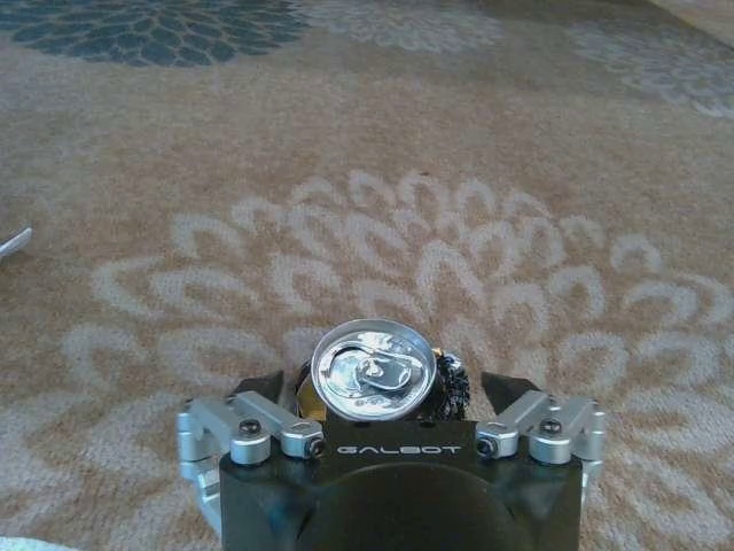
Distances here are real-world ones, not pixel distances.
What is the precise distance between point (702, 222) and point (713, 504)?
0.267 m

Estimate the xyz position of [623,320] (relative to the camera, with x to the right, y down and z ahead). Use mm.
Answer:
(169, 28, 288)

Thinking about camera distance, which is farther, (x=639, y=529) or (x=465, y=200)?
(x=465, y=200)

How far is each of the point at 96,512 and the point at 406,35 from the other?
0.645m

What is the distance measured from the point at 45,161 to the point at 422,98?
0.356 metres

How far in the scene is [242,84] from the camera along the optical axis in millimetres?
453

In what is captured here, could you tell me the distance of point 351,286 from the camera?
279 millimetres

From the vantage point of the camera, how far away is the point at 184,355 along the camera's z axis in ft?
0.755

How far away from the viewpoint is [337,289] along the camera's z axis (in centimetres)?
27.6

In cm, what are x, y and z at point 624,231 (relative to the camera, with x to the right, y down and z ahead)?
(21.2, -3.8, 36.0)

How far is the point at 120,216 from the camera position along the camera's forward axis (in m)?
0.296

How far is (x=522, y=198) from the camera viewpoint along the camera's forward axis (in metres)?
0.373

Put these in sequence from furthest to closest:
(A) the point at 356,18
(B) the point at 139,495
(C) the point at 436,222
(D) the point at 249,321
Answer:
(A) the point at 356,18
(C) the point at 436,222
(D) the point at 249,321
(B) the point at 139,495

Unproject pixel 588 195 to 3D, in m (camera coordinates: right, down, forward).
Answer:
(0.199, -0.072, 0.390)

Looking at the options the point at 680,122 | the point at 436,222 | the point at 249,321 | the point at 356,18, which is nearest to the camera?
the point at 249,321

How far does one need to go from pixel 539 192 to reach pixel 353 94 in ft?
0.712

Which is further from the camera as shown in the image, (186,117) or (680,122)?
(680,122)

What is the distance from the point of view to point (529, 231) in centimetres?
34.2

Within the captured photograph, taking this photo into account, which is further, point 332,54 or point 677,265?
point 332,54

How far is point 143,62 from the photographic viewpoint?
1.507 ft

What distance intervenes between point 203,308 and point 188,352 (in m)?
0.030

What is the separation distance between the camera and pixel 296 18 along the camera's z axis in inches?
24.21

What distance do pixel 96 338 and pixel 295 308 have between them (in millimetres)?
104
